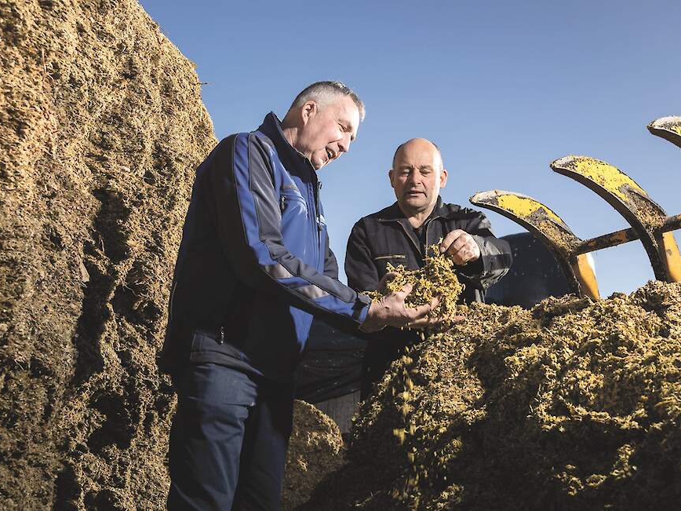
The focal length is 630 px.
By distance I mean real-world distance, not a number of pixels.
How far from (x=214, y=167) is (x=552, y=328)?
1.27 m

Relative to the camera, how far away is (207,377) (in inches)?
82.7

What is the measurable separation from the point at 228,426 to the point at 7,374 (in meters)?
1.04

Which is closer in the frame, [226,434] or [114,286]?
[226,434]

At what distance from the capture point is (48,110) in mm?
2729

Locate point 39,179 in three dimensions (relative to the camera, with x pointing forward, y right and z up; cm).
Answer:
(267, -127, 32)

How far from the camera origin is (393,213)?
334 centimetres

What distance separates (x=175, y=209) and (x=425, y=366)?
1.83 metres

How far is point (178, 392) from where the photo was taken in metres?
2.20

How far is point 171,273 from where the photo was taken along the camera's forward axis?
11.0 ft

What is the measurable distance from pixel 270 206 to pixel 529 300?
14.4ft

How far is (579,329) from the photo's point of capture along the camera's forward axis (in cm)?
184

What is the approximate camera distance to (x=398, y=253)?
10.3 feet

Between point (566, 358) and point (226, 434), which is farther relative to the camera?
point (226, 434)

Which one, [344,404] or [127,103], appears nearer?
[127,103]

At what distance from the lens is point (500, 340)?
204cm

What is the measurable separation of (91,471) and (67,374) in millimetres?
474

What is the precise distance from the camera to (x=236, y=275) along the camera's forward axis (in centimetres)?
218

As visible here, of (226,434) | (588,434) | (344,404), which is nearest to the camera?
(588,434)

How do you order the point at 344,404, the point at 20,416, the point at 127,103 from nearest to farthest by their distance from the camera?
the point at 20,416
the point at 127,103
the point at 344,404

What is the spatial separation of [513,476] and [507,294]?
459cm

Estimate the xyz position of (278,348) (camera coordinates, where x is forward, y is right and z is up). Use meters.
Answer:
(2.24, -0.22, -0.33)

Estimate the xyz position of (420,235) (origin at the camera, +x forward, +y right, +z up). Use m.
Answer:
(3.25, 0.41, 0.11)
